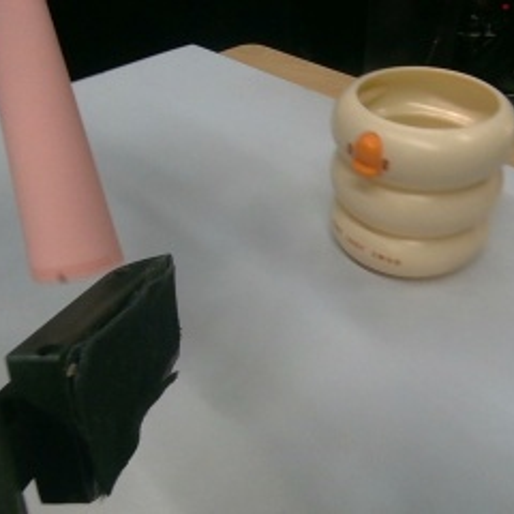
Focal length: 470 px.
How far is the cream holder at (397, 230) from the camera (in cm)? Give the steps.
Real size ≈ 12.6 cm
Opposite edges: (426, 67), (426, 275)
Apparent size = 275 - 67 = 208 px
Distance from the camera = focal length * real size / apparent size = 470 * 12.6 / 208 = 28.5 cm
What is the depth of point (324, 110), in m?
0.457
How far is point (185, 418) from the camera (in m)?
0.220
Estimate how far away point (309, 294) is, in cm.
27.9
